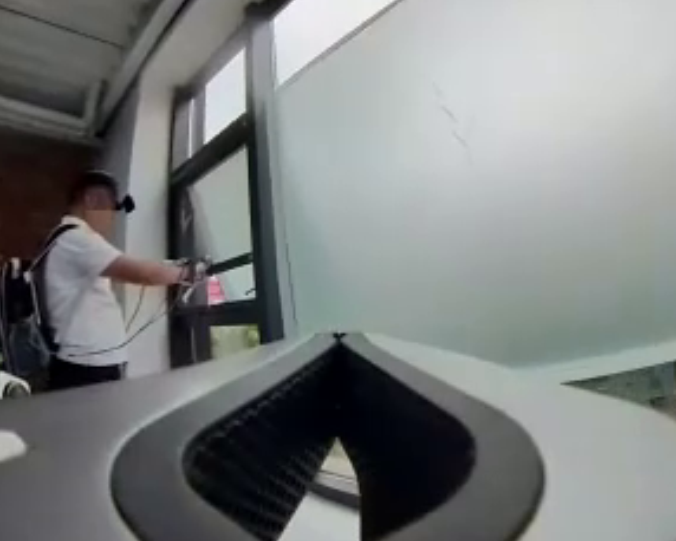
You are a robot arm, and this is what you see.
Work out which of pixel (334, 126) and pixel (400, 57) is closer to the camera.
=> Pixel (400, 57).
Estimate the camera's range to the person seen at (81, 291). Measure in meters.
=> 1.094 m.
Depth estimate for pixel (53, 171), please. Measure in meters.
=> 2.248 m.
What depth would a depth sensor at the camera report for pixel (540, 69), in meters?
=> 0.680 m.
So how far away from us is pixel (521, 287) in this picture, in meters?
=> 0.783 m.
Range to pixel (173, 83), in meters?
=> 1.971 m.
